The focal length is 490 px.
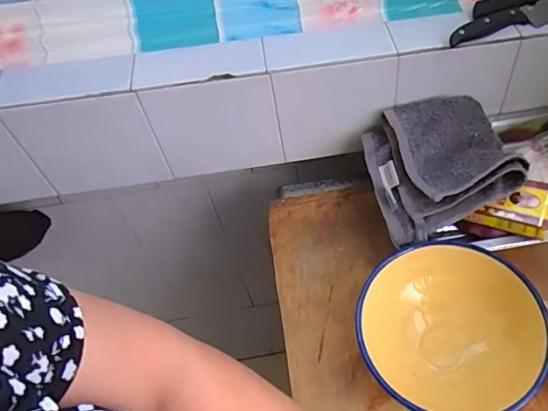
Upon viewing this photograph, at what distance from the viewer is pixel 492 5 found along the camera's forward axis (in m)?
0.560

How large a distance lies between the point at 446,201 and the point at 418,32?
0.679 feet

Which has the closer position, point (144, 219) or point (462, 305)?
point (462, 305)

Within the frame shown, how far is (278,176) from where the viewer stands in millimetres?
819

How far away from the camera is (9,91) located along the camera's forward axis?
1.930 feet

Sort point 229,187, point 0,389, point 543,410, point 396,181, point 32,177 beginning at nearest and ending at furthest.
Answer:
point 0,389 < point 543,410 < point 396,181 < point 32,177 < point 229,187

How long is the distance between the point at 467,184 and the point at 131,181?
16.87 inches

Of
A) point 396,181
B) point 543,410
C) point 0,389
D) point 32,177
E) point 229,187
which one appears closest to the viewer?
point 0,389

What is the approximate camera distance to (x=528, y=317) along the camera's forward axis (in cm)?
46.2

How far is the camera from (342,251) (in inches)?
23.31

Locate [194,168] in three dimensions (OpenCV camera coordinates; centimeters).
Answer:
(-10.0, -4.9, 67.1)

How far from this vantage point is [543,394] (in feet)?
1.480

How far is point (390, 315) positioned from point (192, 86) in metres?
0.329

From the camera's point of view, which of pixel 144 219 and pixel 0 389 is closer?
pixel 0 389

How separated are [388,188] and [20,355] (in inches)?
16.14

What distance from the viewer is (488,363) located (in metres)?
0.462

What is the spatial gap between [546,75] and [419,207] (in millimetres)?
253

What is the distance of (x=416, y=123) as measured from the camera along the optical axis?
0.571 meters

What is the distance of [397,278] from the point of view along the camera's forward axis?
0.490 m

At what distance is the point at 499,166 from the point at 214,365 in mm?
348

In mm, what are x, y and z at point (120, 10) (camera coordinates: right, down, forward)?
(-175, -229, 611)

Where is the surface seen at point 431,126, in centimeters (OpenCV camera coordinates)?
(18.8, -9.4, 56.8)
